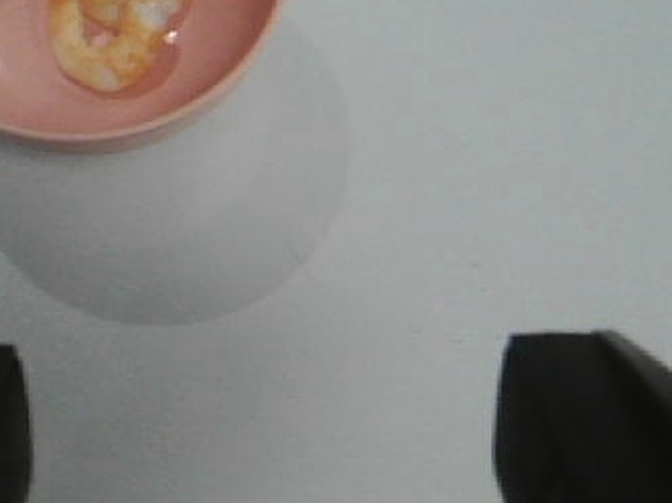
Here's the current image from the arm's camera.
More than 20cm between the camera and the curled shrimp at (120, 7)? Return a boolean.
true
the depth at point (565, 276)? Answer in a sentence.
It's 35.8cm away.
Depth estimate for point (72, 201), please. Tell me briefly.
Estimated at 34.3cm.
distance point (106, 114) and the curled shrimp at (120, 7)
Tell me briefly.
approx 3.9cm
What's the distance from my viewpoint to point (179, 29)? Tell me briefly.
Approximately 35.0cm.
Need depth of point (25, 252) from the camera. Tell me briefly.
Approximately 33.6cm.
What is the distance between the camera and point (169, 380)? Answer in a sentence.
It's 33.1cm away.
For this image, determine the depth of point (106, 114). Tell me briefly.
Maybe 34.2cm.
